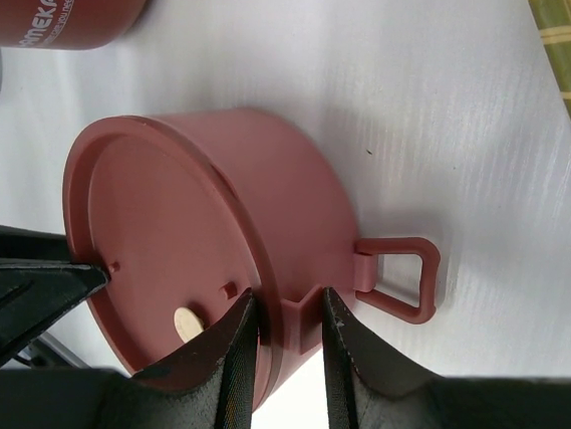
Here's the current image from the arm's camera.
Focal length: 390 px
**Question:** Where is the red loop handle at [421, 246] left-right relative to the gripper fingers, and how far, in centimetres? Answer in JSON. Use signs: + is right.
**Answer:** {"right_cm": 5.4}

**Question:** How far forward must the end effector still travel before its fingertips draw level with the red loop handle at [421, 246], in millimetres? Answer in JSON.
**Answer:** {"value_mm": 20}

